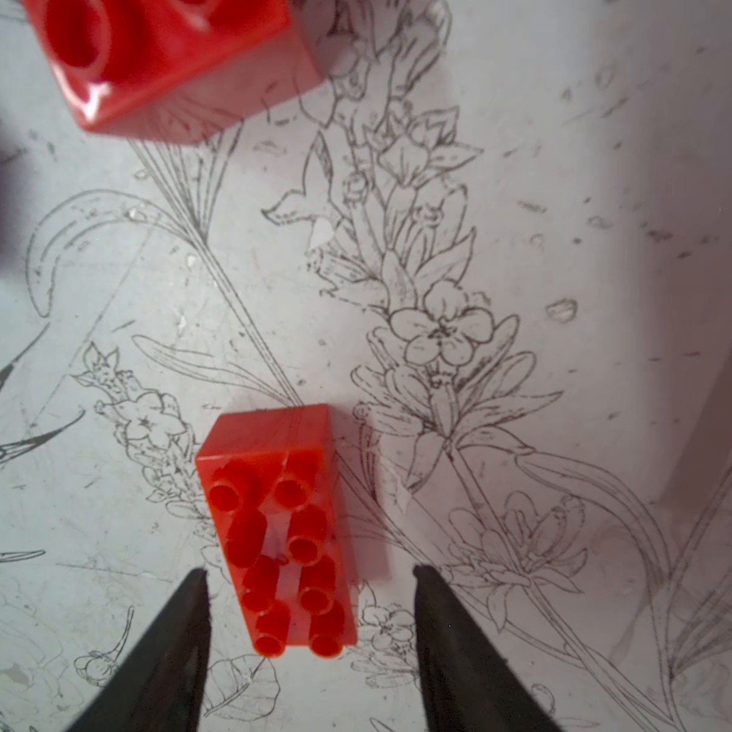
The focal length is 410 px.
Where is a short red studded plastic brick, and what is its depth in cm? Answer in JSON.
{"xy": [266, 455], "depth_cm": 9.8}
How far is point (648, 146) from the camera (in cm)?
8.1
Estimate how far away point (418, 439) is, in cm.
11.2
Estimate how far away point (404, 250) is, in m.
0.094
